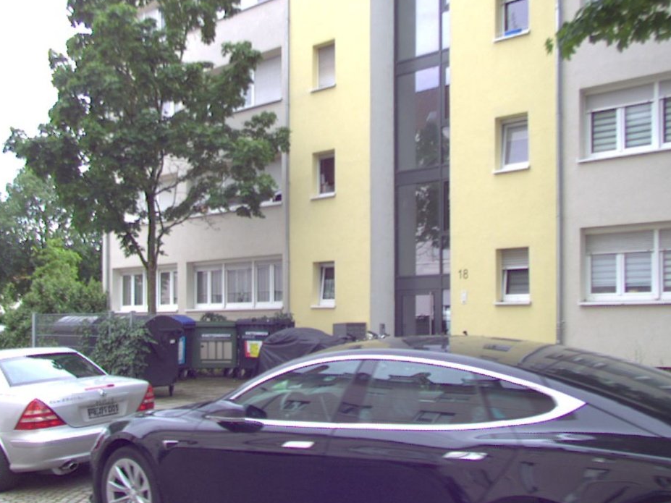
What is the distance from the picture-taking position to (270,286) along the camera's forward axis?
19.9 meters

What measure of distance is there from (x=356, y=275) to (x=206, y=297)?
5.75 meters

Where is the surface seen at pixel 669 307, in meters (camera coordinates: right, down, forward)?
(6.05, 1.04, 13.90)

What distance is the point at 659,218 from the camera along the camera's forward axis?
14270 millimetres

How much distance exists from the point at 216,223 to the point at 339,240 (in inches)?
173

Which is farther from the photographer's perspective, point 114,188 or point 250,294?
point 250,294

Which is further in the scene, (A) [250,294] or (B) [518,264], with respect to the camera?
(A) [250,294]

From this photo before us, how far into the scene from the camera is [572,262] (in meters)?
15.0

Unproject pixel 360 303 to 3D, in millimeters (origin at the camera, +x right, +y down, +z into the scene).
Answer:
(593, 1253, 17749)

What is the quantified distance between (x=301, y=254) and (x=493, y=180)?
210 inches

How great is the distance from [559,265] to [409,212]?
5232 millimetres

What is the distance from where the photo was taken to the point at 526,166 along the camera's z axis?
616 inches

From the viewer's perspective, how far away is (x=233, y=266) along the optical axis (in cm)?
2070

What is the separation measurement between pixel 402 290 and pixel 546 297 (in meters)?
4.11

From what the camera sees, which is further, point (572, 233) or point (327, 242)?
point (327, 242)

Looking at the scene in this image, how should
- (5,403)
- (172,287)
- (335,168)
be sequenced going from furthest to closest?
(172,287), (335,168), (5,403)

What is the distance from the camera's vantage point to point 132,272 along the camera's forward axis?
2338cm

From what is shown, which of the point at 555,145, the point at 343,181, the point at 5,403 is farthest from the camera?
the point at 343,181

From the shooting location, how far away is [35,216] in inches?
2162

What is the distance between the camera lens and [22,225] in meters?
59.0

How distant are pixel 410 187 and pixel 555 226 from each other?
506cm

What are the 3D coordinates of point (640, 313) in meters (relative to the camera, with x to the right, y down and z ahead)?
(5.65, 1.15, 14.17)

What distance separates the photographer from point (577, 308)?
48.7ft
